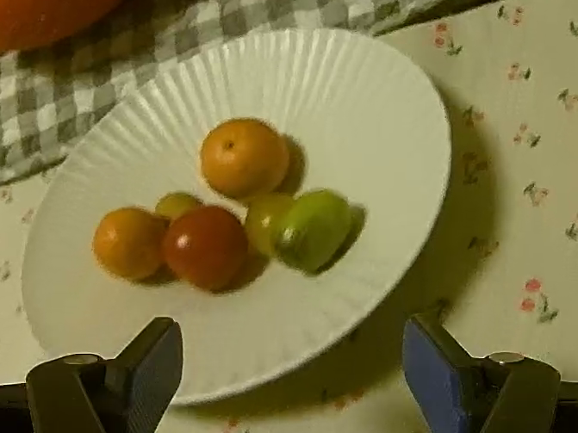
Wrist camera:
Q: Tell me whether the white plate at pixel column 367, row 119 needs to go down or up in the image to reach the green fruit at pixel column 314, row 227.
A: Down
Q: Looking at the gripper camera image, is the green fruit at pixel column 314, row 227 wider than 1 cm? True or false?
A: True
